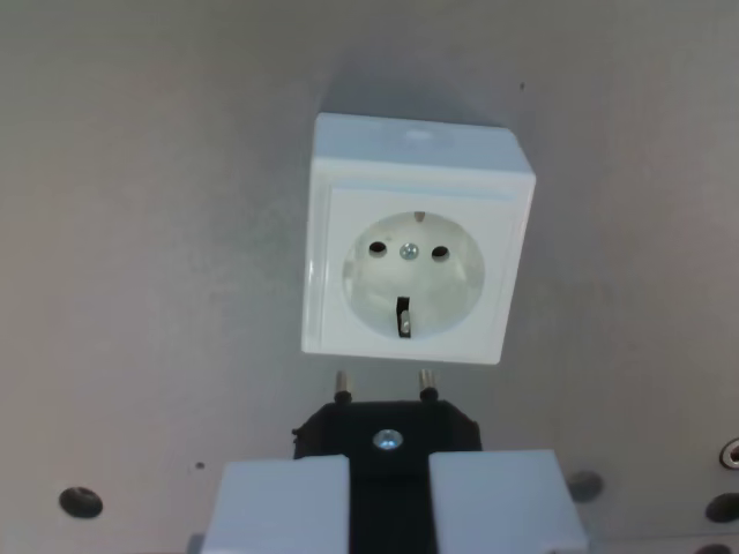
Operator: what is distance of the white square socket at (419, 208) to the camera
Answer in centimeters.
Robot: Around 18.4 centimeters.
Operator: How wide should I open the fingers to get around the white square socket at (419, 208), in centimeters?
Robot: Just about 5.8 centimeters.
